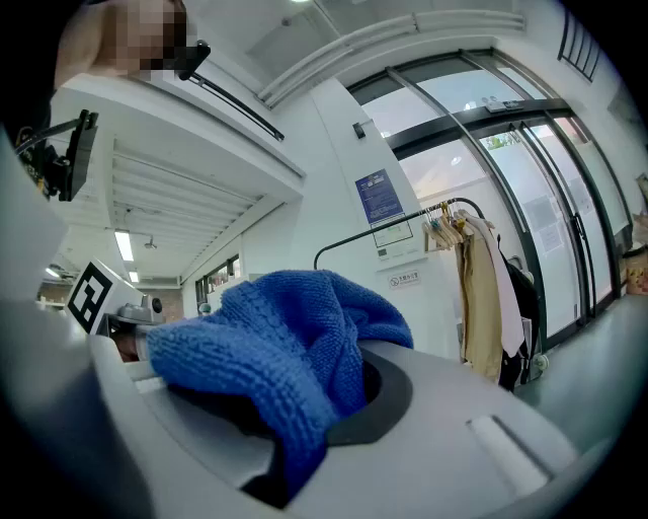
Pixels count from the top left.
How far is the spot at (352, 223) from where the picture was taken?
134.7 cm

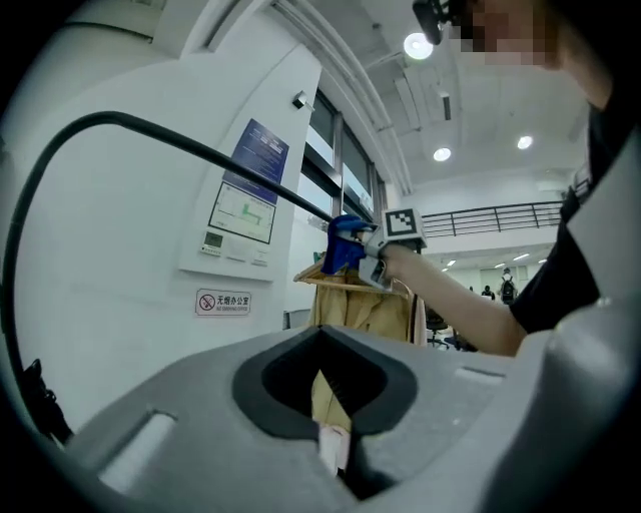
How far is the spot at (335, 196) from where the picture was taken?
191.4 cm

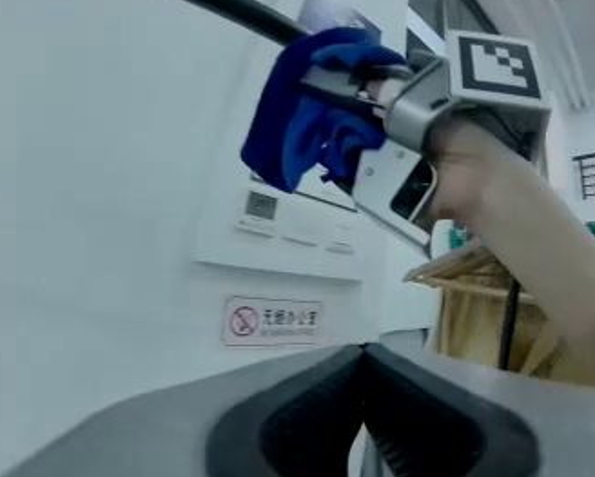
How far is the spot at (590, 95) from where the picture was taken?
273.8 cm

